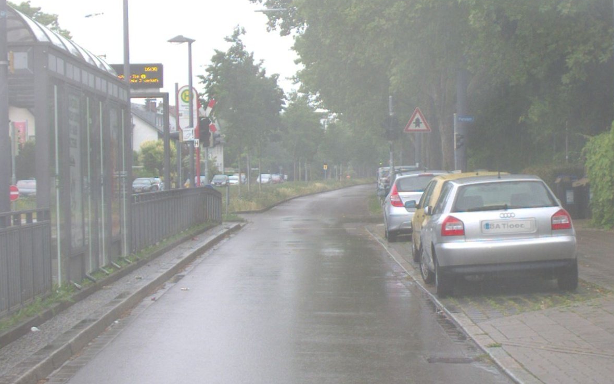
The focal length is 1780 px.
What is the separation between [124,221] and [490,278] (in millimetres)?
5114

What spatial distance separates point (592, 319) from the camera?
58.1 ft

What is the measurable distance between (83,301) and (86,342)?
9.05 feet

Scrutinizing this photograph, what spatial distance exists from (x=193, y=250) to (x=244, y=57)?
41.9 metres

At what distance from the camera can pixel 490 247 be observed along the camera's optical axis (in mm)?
20828

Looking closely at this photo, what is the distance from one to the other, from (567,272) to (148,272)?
6.42m

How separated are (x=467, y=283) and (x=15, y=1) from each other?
22.0 ft

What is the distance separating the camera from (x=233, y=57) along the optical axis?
240 feet

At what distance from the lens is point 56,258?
17.1 meters

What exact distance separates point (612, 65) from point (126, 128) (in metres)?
26.3

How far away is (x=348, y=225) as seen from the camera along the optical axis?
50.9 m

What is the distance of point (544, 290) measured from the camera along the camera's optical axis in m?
22.3

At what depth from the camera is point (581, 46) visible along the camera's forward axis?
41.1m

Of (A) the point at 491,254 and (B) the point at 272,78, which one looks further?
(B) the point at 272,78

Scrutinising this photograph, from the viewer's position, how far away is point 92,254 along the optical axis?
20.3 meters

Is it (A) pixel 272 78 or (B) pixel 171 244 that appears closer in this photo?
(B) pixel 171 244

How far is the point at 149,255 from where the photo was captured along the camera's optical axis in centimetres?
2591

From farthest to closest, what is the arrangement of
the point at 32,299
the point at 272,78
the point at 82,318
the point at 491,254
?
1. the point at 272,78
2. the point at 491,254
3. the point at 82,318
4. the point at 32,299

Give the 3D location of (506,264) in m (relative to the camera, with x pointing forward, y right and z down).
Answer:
(20.83, 2.33, 0.85)

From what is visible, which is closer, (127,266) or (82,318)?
(82,318)

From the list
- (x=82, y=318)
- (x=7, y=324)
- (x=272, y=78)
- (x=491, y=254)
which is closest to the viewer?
(x=7, y=324)

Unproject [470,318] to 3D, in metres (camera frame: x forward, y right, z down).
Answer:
(18.83, 1.73, 1.33)

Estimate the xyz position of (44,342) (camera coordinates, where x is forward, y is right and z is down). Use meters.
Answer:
(14.75, -2.17, 1.24)
